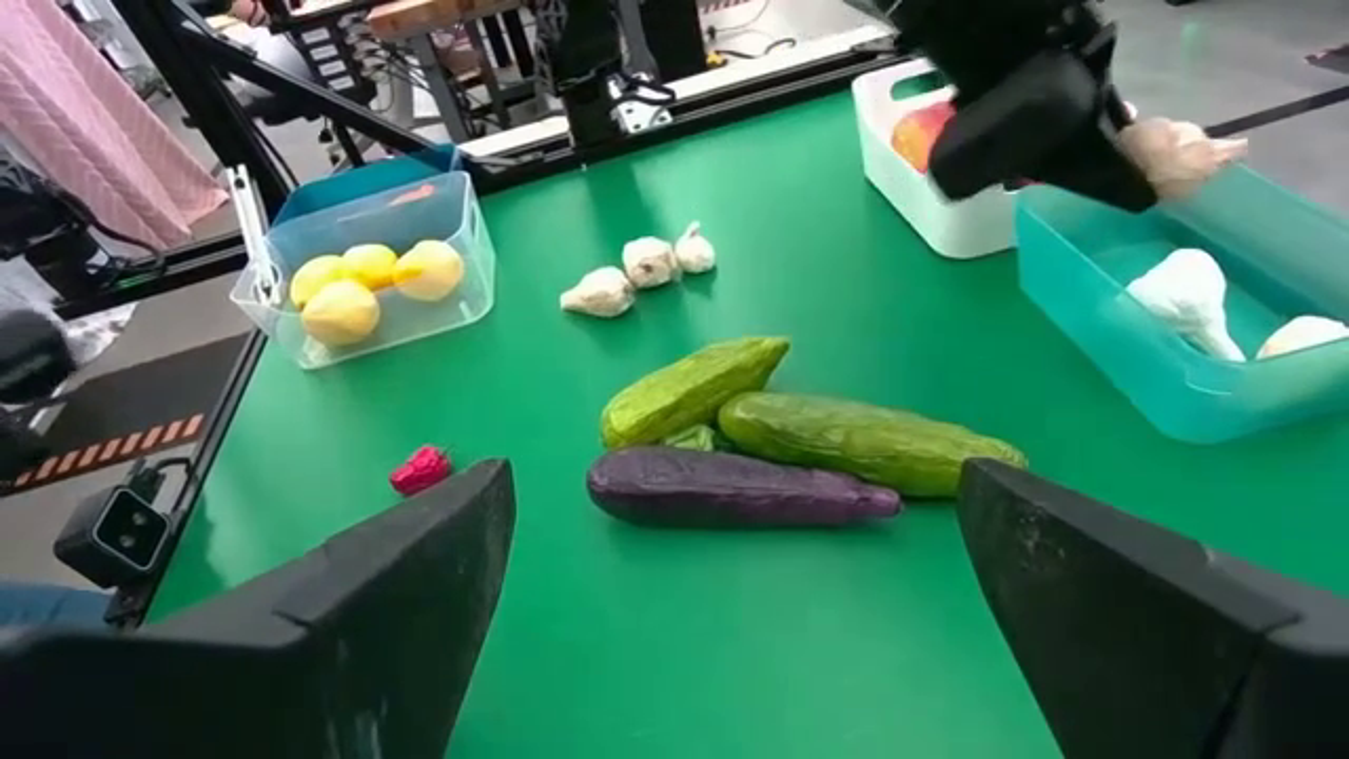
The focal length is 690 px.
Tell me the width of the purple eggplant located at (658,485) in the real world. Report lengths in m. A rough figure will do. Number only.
0.04
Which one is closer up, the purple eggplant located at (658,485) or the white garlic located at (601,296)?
purple eggplant
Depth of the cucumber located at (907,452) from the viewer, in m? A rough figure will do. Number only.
0.37
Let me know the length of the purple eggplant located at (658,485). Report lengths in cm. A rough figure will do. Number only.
16
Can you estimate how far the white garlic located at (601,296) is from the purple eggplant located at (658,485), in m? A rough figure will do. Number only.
0.23
